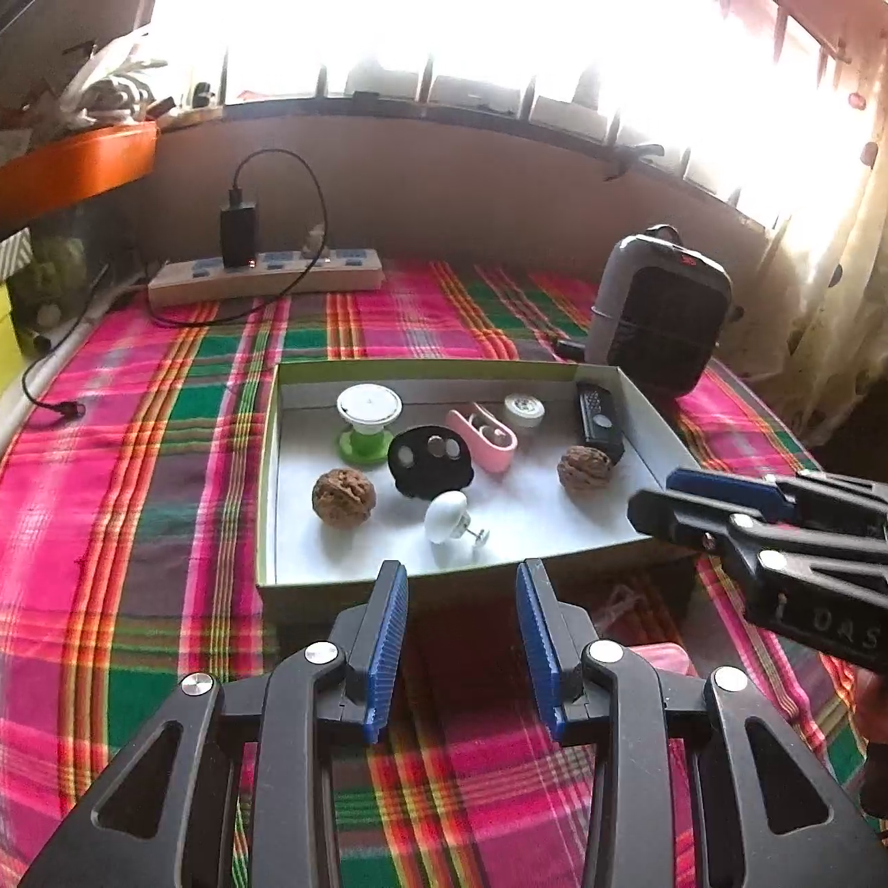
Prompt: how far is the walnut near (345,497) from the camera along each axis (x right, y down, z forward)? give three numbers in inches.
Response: (-2.0, 0.6, 7.1)

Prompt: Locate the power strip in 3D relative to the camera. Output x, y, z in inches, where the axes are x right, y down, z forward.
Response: (-4.6, -7.8, 15.1)

